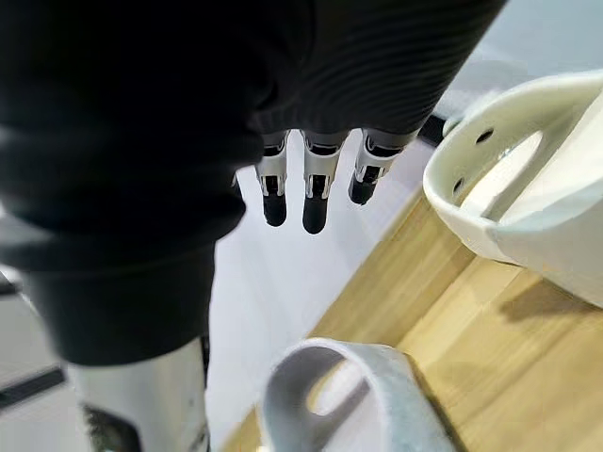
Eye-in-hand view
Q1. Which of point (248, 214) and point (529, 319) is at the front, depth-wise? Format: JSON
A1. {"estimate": "point (529, 319)"}

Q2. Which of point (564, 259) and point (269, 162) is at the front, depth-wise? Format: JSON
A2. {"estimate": "point (564, 259)"}

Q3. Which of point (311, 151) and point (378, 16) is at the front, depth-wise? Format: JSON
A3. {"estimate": "point (378, 16)"}

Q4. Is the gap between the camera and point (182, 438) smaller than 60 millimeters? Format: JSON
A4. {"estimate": false}

